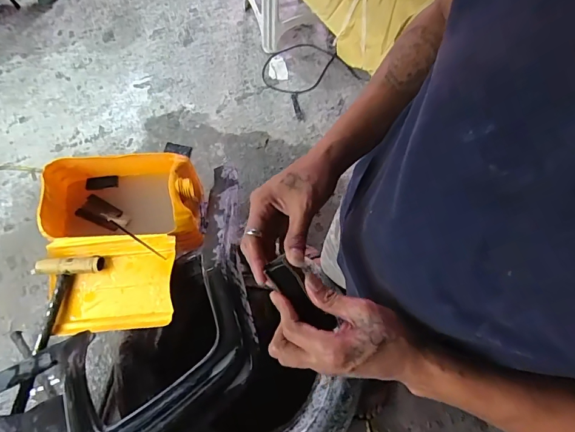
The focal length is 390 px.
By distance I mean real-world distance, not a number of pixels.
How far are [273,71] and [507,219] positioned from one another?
1.694m

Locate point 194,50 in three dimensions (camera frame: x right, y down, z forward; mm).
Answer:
(-448, -796, 1887)

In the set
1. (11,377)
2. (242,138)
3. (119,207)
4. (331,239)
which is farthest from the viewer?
(242,138)

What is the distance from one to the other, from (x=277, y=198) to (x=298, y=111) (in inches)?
55.00

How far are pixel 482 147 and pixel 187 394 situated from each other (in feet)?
2.538

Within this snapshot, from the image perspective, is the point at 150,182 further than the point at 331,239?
Yes

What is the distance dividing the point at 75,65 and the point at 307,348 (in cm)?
206.3

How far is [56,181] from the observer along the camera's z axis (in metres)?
1.087

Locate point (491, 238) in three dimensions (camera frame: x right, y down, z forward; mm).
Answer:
(143, 16, 275)

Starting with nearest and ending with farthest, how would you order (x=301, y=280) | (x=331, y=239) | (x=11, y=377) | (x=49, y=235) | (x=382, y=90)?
(x=301, y=280)
(x=382, y=90)
(x=331, y=239)
(x=11, y=377)
(x=49, y=235)

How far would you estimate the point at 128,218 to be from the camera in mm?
1156

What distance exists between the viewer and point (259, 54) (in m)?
1.836

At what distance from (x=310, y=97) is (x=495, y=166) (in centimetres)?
156.8

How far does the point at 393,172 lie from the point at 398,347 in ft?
0.507

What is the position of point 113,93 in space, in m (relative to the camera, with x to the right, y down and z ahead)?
(-0.816, -0.575, 1.833)

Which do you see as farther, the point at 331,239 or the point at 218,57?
the point at 218,57

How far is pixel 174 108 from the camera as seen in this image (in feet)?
5.831

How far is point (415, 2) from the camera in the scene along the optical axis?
1.111 meters

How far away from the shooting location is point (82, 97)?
1832 millimetres

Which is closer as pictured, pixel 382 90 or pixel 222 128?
pixel 382 90

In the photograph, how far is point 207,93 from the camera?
1.790m

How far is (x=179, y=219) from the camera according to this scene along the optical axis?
1004mm

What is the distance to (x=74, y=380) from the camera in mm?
795
